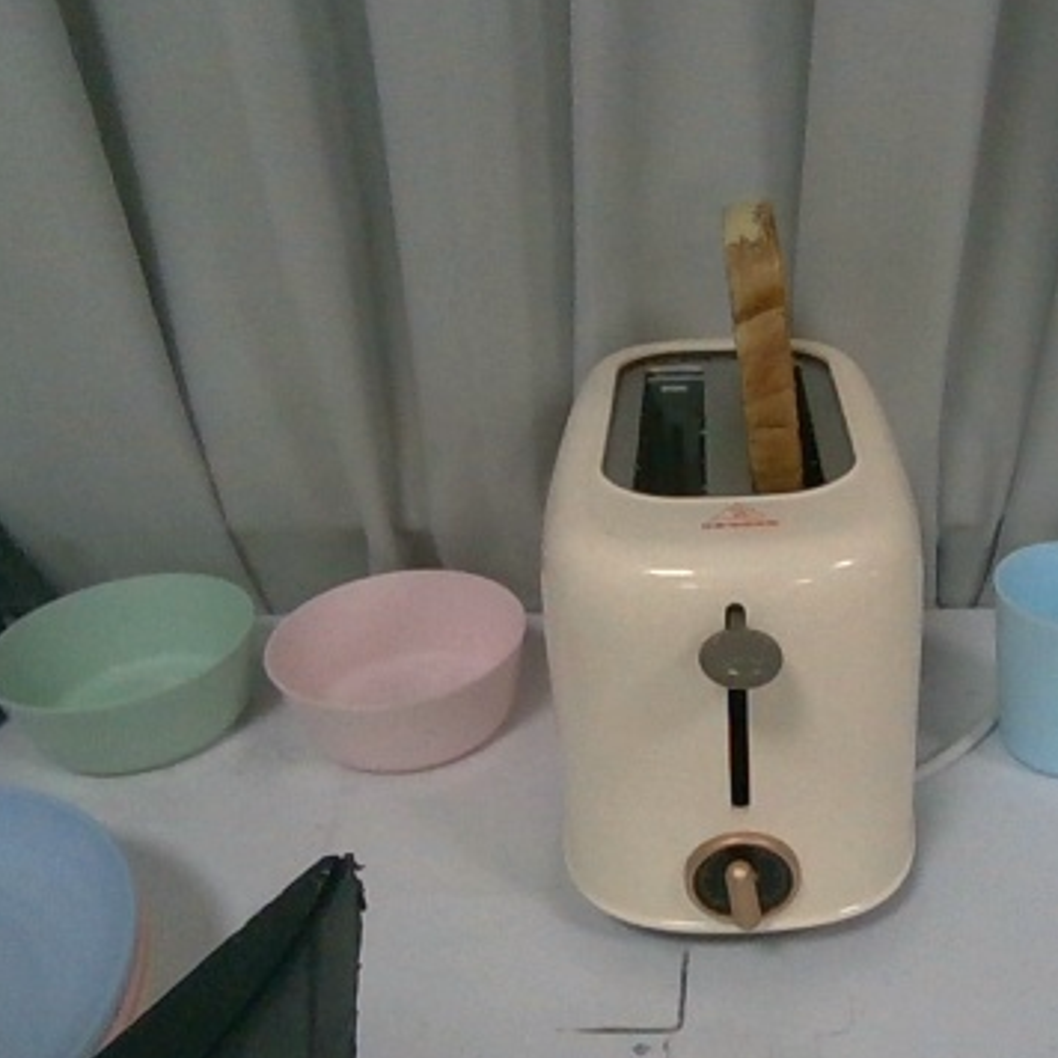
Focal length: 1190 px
If the left and right halves of the photo were swapped, would the toaster end up in the left half?

Yes

As a diptych made by cutting this image in two, which panel omits the toaster, left or right?

Left

